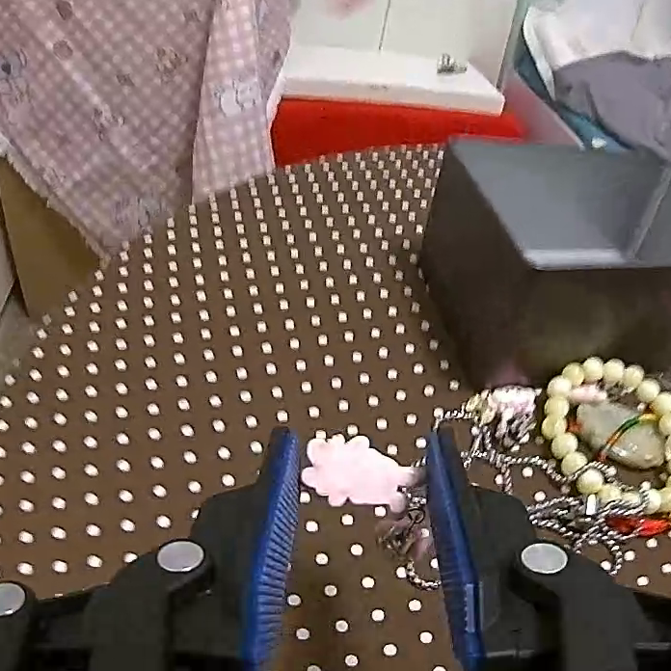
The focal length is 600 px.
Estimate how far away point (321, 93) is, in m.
1.348
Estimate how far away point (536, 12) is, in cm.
149.7
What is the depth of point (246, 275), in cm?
27.2
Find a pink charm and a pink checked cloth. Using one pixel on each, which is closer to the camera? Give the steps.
Pink charm: pixel (346, 470), depth ≈ 12.9 cm
Pink checked cloth: pixel (120, 31), depth ≈ 77.7 cm
Compare the depths: 12.9 < 77.7
Answer: pink charm
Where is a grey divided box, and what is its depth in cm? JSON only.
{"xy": [554, 257], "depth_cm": 19.9}
